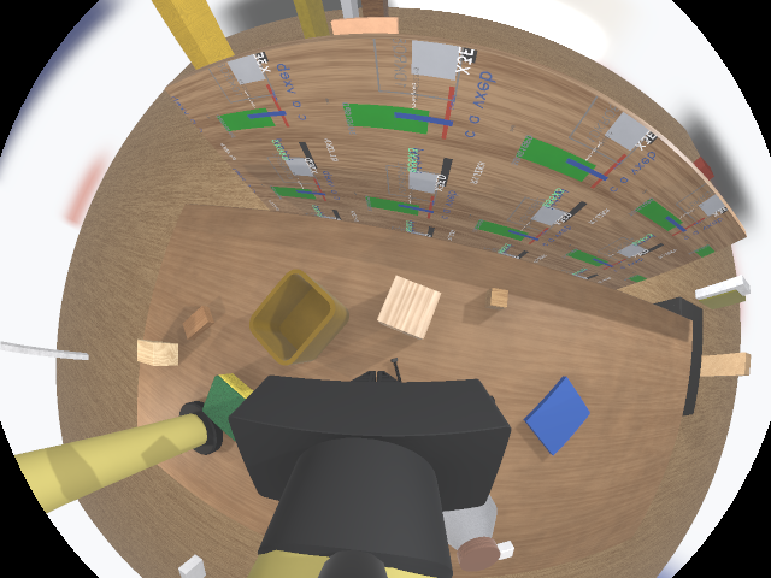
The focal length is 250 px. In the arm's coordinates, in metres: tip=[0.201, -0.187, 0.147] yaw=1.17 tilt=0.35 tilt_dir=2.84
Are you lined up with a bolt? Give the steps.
Bolt: at (396, 369)
Spot straight below the gripper: (387, 364)
Offset right in the picture ≈ 0.012 m
Offset up in the picture ≈ -0.005 m
Picture right, in the arm's axes = (cos(yaw), sin(yaw)) = (cos(1.17), sin(1.17)) = (0.390, 0.921)
Picture up, in the arm's axes = (-sin(yaw), cos(yaw)) = (-0.921, 0.390)
Move = offset right × picture right + offset up × picture up = 0.012 × (0.390, 0.921) + (-0.005) × (-0.921, 0.390) = (0.009, 0.009) m
Target = tip + move = (0.201, -0.187) + (0.009, 0.009) = (0.210, -0.178) m
Distance to move = √(0.009² + 0.009²) = 0.013 m
Lined up (within 0.02 m)? 0.013 < 0.02, so yes
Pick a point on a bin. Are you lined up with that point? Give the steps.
Bin: at (298, 319)
Spot straight below the gripper: (387, 364)
Offset right in the picture ≈ -0.118 m
Offset up in the picture ≈ 0.054 m
Picture right, in the arm's axes = (cos(yaw), sin(yaw)) = (cos(1.17), sin(1.17)) = (0.390, 0.921)
Picture up, in the arm's axes = (-sin(yaw), cos(yaw)) = (-0.921, 0.390)
Move = offset right × picture right + offset up × picture up = -0.118 × (0.390, 0.921) + 0.054 × (-0.921, 0.390) = (-0.096, -0.088) m
Target = tip + move = (0.201, -0.187) + (-0.096, -0.088) = (0.105, -0.275) m
Distance to move = √((-0.096)² + (-0.088)²) = 0.130 m
Lined up (within 0.02 m)? 0.130 ≥ 0.02, so no
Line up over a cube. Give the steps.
Cube: at (408, 307)
Spot straight below the gripper: (387, 364)
Offset right in the picture ≈ 0.025 m
Offset up in the picture ≈ 0.064 m
Picture right, in the arm's axes = (cos(yaw), sin(yaw)) = (cos(1.17), sin(1.17)) = (0.390, 0.921)
Picture up, in the arm's axes = (-sin(yaw), cos(yaw)) = (-0.921, 0.390)
Move = offset right × picture right + offset up × picture up = 0.025 × (0.390, 0.921) + 0.064 × (-0.921, 0.390) = (-0.049, 0.048) m
Target = tip + move = (0.201, -0.187) + (-0.049, 0.048) = (0.152, -0.139) m
Distance to move = √((-0.049)² + 0.048²) = 0.069 m
Lined up already (within 0.02 m)? 0.069 ≥ 0.02, so no
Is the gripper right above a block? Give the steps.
Block: at (198, 323)
Spot straight below the gripper: (387, 364)
Offset right in the picture ≈ -0.292 m
Offset up in the picture ≈ 0.039 m
Picture right, in the arm's axes = (cos(yaw), sin(yaw)) = (cos(1.17), sin(1.17)) = (0.390, 0.921)
Picture up, in the arm's axes = (-sin(yaw), cos(yaw)) = (-0.921, 0.390)
Move = offset right × picture right + offset up × picture up = -0.292 × (0.390, 0.921) + 0.039 × (-0.921, 0.390) = (-0.150, -0.254) m
Target = tip + move = (0.201, -0.187) + (-0.150, -0.254) = (0.051, -0.441) m
Distance to move = √((-0.150)² + (-0.254)²) = 0.295 m
Lined up (within 0.02 m)? 0.295 ≥ 0.02, so no
